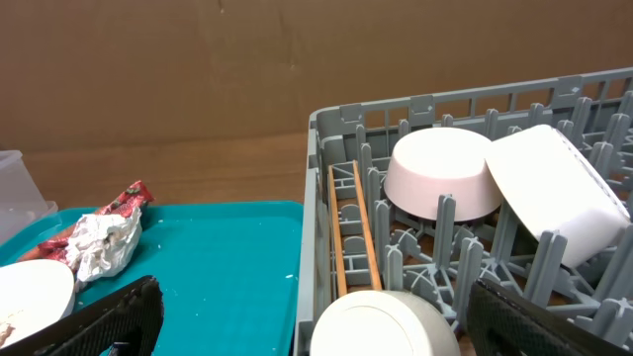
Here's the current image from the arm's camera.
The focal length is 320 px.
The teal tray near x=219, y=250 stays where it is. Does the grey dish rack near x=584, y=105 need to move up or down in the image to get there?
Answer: down
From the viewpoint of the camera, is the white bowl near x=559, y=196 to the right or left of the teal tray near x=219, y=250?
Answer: right
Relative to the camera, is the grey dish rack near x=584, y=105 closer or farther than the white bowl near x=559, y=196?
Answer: farther
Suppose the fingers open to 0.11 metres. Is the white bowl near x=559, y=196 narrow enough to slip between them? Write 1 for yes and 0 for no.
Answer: 1
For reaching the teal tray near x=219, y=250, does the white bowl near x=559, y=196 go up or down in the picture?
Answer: down
